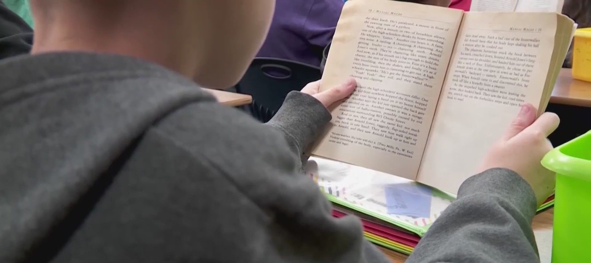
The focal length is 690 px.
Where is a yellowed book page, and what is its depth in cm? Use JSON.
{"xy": [486, 90], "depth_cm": 69.7}
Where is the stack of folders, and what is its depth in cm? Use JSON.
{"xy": [383, 201], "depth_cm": 69.5}
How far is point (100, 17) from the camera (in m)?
0.46
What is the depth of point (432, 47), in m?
0.73
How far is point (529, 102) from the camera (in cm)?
66.9
